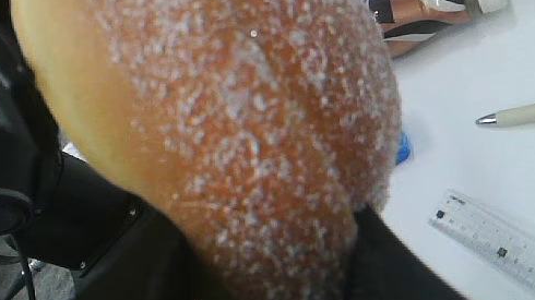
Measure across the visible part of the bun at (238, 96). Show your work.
Actual size ≈ 5.7 cm
Endpoints: (115, 184), (365, 6)
Size in the image = √((365 - 115)² + (184 - 6)²) = 307 px
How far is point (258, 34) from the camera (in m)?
0.086
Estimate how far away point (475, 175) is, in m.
0.389
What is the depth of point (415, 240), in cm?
39.4
